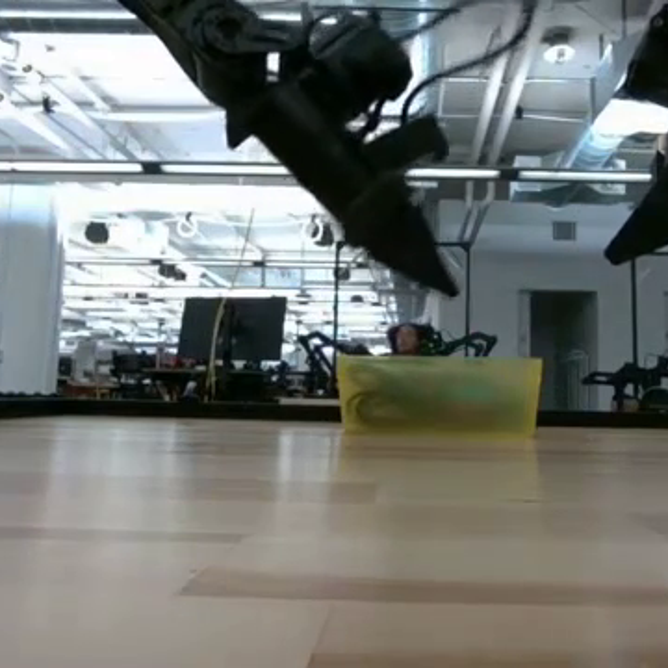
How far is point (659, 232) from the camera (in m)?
0.339
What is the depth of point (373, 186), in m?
0.393
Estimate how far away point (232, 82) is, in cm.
45.3
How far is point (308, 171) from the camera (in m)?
0.460
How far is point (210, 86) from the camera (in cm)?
46.4
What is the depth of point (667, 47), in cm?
33.8
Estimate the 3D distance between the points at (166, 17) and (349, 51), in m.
0.134
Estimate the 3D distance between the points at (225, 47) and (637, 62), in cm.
28.0
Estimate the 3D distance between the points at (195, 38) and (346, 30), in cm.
12.0
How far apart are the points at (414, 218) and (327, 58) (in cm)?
14.5
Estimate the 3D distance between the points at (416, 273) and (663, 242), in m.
0.176
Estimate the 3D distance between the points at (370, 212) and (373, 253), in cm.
4.8
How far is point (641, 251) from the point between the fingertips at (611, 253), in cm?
2.1
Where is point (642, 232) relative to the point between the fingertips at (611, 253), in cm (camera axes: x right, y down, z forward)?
1.1, -0.9, -2.1
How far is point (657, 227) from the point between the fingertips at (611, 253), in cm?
3.2
